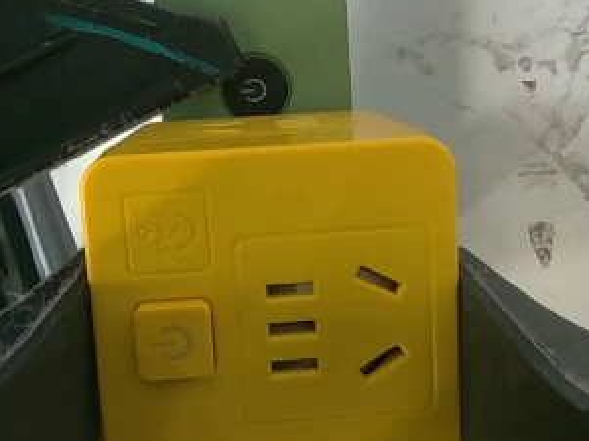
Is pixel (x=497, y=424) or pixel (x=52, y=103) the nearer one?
pixel (x=497, y=424)
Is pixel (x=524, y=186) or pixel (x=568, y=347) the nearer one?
pixel (x=568, y=347)
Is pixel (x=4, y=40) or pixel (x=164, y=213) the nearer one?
pixel (x=164, y=213)
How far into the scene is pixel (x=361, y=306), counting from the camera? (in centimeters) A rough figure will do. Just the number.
12
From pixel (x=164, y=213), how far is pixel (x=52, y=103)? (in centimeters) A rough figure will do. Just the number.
7
